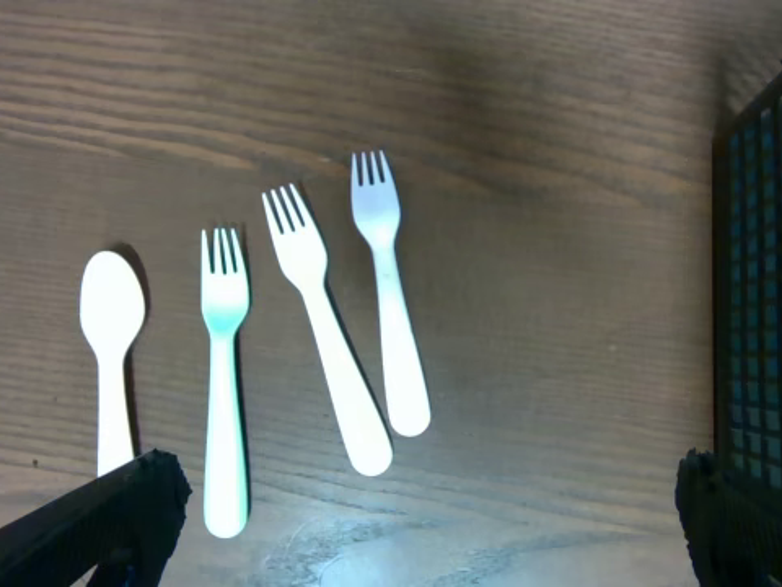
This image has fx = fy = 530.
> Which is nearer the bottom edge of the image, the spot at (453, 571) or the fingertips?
the spot at (453, 571)
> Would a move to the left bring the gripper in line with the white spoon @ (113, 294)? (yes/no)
yes
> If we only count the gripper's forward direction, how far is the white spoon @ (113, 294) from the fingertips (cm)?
roughly 18.3 centimeters
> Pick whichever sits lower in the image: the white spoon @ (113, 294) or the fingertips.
the fingertips
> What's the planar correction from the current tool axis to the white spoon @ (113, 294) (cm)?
left: 16.8 centimeters, down: 5.2 centimeters
